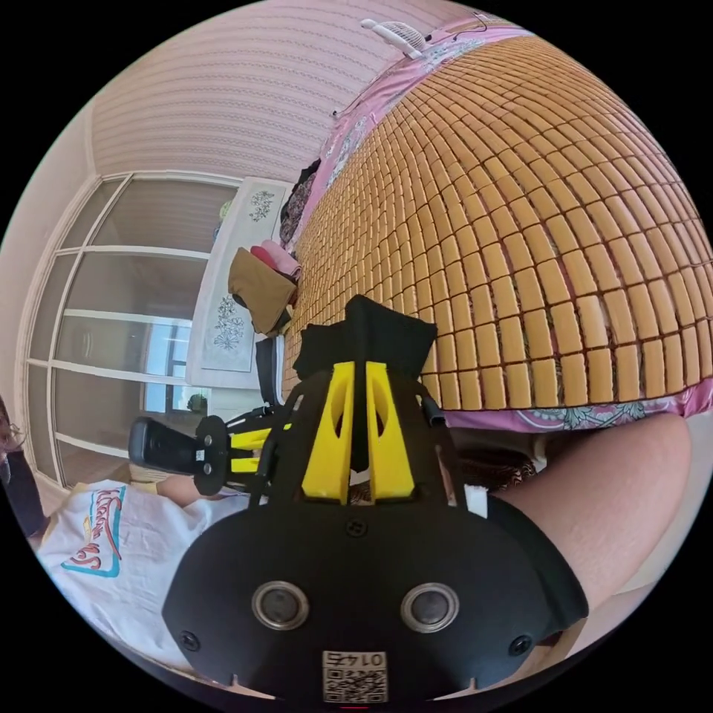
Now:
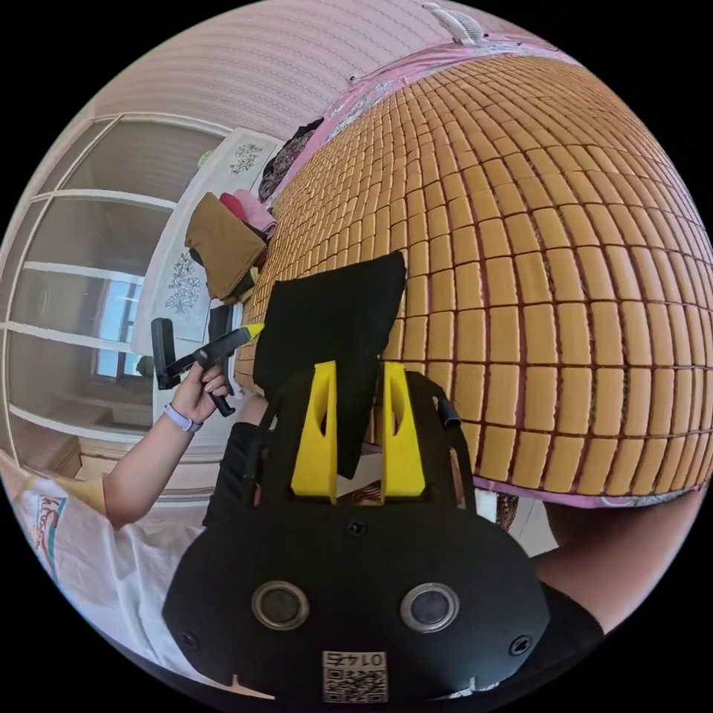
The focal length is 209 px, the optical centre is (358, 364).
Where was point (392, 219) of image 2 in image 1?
[373, 263]
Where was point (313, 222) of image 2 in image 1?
[327, 266]
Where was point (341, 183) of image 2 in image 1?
[342, 232]
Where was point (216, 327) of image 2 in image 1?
[263, 357]
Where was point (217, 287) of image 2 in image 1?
[262, 324]
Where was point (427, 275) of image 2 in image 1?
[391, 298]
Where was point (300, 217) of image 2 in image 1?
[318, 262]
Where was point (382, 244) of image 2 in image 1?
[369, 281]
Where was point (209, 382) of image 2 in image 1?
moved
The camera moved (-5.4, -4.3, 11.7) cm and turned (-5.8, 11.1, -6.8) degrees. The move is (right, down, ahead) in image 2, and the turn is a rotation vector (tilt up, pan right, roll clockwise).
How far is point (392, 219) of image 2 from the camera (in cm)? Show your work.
Match in image 1: (373, 263)
Lens distortion: too large to triangulate
Depth ≈ 20.3 cm
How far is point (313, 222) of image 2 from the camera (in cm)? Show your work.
Match in image 1: (327, 266)
Lens distortion: too large to triangulate
Depth ≈ 36.4 cm
